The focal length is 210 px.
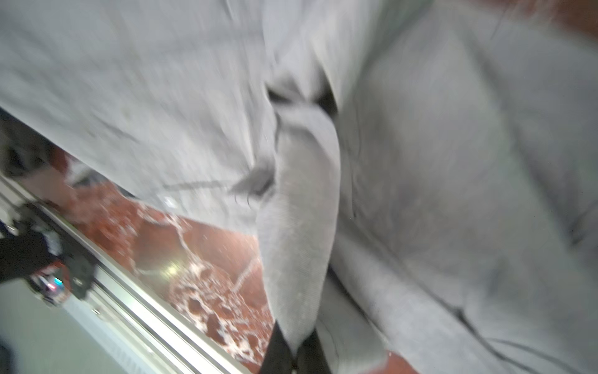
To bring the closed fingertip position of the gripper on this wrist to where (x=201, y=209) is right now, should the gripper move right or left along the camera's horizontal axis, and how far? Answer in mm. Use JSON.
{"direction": "left", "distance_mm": 92}

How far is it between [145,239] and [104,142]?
13.6 centimetres

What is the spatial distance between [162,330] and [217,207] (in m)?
0.205

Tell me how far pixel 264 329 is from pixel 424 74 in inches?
10.41

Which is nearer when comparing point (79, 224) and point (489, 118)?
point (489, 118)

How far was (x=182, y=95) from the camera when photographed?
17.5cm

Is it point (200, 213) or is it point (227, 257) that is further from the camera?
point (227, 257)

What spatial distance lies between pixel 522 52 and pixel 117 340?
0.531 m

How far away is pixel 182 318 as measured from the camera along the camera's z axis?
27.3 centimetres

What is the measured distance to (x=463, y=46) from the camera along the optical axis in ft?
0.432

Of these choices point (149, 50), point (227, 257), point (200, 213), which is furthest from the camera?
point (227, 257)

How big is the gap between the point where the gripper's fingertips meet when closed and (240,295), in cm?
17.2

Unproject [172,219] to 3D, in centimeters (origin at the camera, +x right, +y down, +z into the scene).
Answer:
(-15.2, 3.7, 26.9)

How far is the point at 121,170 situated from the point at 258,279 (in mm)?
177

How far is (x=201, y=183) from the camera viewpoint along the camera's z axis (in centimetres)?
20.5

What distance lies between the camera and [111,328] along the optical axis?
318mm

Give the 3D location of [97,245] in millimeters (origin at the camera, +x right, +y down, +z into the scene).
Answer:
(-298, 81, 322)

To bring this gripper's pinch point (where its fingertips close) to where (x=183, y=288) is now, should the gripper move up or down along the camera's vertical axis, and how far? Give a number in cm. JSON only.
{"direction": "down", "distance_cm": 6.9}

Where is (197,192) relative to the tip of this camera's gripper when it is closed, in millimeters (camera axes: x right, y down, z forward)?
(-93, -47, 116)

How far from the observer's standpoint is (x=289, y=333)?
2.80 inches

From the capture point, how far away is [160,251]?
280mm

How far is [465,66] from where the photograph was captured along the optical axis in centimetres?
13.2

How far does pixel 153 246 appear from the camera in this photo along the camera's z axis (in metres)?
0.284

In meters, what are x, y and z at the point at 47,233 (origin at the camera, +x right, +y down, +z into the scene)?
(-0.379, 0.065, 0.326)

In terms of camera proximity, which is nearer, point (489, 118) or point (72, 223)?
point (489, 118)

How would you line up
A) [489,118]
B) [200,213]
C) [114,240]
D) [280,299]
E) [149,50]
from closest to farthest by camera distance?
[280,299], [489,118], [149,50], [200,213], [114,240]

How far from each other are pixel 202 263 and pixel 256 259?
76 millimetres
